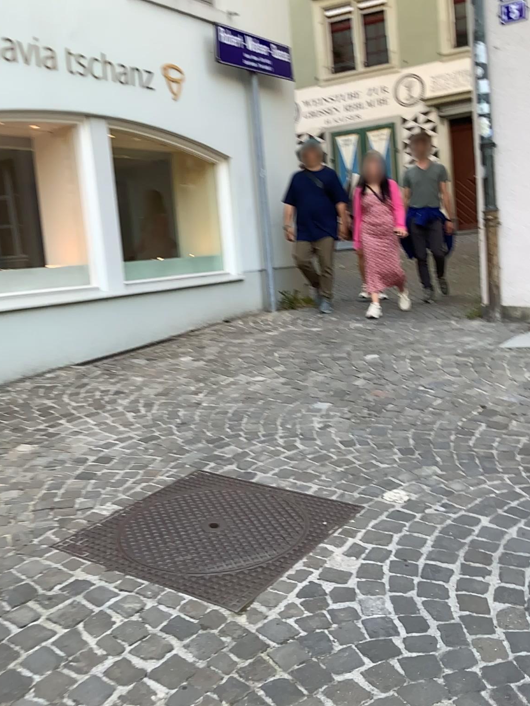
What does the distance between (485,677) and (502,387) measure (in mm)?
2553

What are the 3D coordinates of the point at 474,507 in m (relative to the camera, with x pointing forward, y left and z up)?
(2.73, -0.77, -0.57)

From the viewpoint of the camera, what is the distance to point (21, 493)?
121 inches

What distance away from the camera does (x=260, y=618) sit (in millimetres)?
2119

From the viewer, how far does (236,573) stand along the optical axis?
236cm

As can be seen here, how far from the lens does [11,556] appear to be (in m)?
2.54

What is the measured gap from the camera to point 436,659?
1.91m

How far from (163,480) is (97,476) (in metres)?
0.30

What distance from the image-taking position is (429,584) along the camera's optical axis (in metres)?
2.24

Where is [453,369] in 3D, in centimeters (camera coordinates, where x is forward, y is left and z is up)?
(460, -117, -10)

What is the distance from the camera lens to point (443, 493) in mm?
2867

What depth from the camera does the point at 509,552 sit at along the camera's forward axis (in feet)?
7.82

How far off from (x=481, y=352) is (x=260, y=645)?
341 cm

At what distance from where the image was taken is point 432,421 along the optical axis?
3716 mm

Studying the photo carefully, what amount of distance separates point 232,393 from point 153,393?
0.50 meters

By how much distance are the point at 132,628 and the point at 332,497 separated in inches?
41.6

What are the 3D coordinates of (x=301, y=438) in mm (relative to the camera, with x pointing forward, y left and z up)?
(3618, -179, -419)
